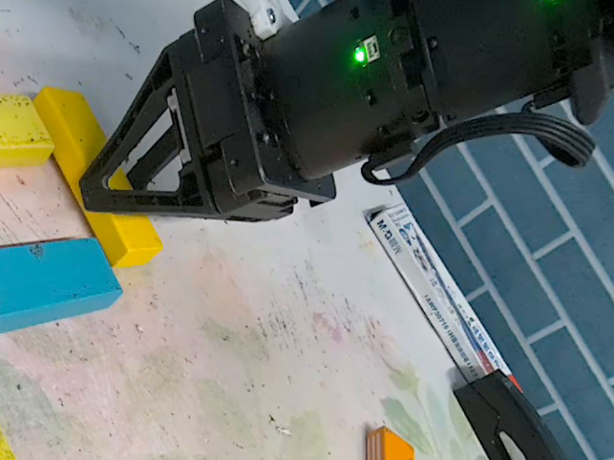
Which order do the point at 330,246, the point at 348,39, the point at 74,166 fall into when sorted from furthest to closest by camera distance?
the point at 330,246 → the point at 74,166 → the point at 348,39

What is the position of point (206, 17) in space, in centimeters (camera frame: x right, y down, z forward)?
(-4.0, -7.2, 26.1)

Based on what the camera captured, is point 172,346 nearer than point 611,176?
Yes

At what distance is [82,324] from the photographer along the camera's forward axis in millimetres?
281

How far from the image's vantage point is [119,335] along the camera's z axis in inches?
11.59

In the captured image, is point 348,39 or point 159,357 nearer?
point 348,39

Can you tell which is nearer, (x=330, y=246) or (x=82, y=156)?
(x=82, y=156)

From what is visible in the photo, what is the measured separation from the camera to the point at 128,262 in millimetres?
320

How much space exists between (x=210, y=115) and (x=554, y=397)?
53.3 cm

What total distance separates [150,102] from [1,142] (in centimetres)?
7.3

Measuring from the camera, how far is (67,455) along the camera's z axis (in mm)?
236

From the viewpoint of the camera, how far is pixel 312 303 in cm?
43.9

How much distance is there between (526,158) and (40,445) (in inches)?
22.01

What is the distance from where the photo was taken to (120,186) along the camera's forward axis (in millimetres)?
305

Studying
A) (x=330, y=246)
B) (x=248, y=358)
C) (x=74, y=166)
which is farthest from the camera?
(x=330, y=246)

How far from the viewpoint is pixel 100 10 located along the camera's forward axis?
1.428ft

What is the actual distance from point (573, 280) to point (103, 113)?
0.471 m

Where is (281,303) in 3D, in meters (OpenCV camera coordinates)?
(-0.018, 0.045, 0.411)

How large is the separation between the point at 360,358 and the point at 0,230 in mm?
258

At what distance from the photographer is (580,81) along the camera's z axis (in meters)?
0.248

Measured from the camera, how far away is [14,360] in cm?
24.3

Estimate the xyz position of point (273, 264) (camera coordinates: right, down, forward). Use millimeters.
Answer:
(-24, 23, 429)

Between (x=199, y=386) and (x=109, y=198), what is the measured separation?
9.7 cm
